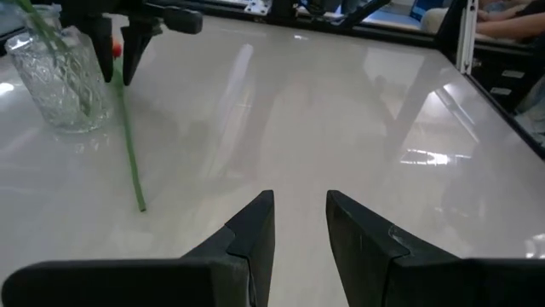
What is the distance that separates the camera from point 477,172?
0.318 metres

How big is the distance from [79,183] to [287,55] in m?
0.393

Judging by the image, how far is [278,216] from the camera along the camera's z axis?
24.1 centimetres

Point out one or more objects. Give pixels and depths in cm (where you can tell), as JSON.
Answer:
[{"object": "thin green stem", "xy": [129, 153], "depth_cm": 27.6}, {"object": "clear vase", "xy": [58, 81]}]

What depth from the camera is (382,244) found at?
0.211 ft

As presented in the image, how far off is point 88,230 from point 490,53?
796mm

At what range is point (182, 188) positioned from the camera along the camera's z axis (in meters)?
0.251

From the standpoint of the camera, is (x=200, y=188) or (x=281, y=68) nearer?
(x=200, y=188)

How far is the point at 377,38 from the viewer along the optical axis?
24.60 inches

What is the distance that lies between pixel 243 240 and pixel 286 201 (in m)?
0.190

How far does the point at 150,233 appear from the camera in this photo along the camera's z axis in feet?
0.702

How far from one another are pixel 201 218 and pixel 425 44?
0.646 m

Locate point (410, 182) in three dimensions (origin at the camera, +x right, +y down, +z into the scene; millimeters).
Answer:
(144, 28, 293)

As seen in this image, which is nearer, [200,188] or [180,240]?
[180,240]

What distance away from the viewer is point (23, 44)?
23.9cm

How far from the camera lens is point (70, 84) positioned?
25.9 cm

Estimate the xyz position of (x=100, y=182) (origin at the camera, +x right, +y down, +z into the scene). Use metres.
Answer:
(-0.157, 0.023, 0.245)

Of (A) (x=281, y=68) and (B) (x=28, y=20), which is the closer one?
(B) (x=28, y=20)
